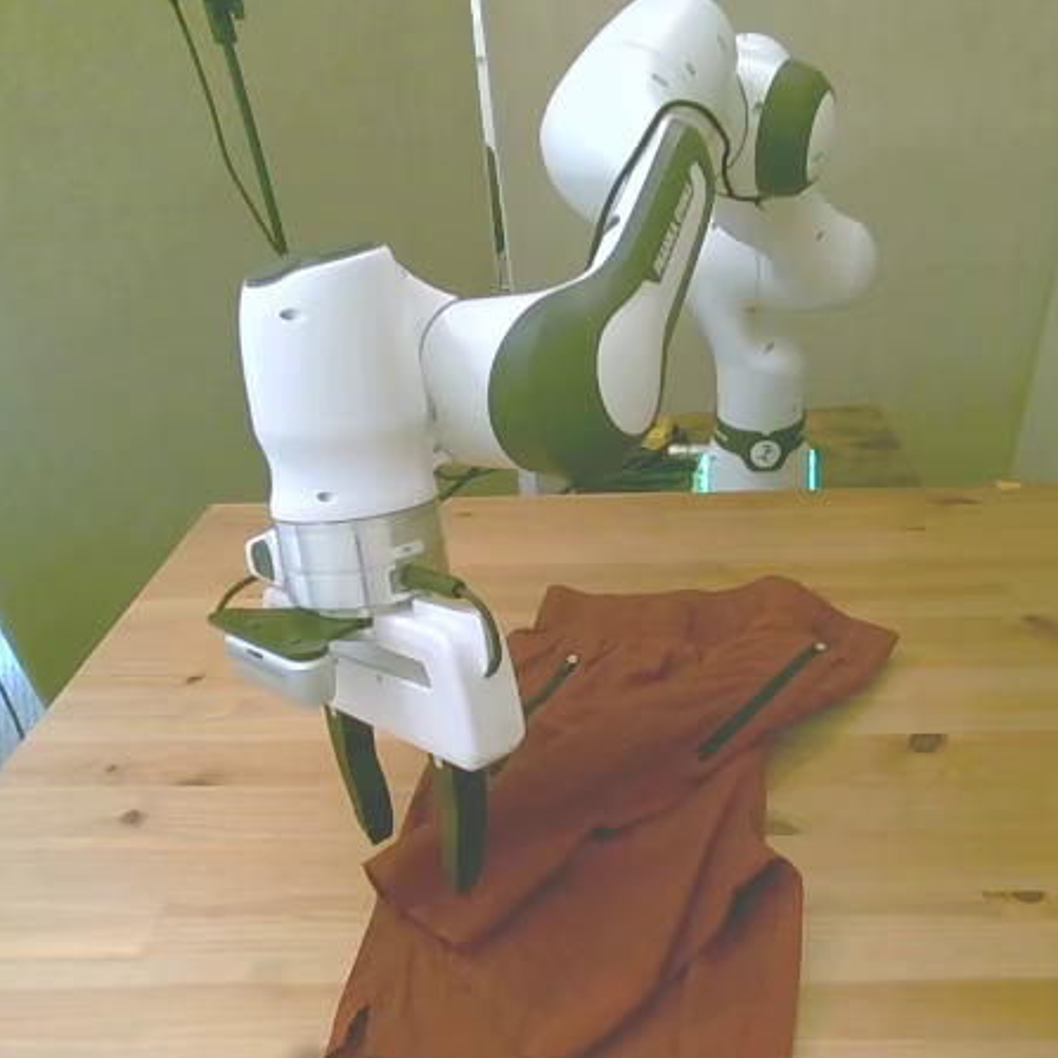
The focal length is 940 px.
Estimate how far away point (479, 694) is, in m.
0.455
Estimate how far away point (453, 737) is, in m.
0.461
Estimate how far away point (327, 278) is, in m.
0.436
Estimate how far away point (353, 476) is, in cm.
45.8
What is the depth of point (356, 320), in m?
0.441
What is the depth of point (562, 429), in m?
0.467
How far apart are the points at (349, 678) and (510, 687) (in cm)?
11.2
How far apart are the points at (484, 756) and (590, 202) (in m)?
0.369
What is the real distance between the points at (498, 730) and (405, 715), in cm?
5.7
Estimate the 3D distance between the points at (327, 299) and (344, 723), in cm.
25.4
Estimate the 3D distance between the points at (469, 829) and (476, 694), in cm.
11.1
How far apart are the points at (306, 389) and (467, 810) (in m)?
0.239
